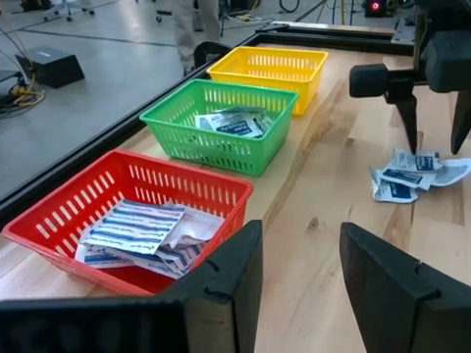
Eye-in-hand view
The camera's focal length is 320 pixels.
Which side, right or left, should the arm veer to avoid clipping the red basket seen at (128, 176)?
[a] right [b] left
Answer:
[a] right
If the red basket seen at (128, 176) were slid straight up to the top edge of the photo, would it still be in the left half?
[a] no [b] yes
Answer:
[b] yes
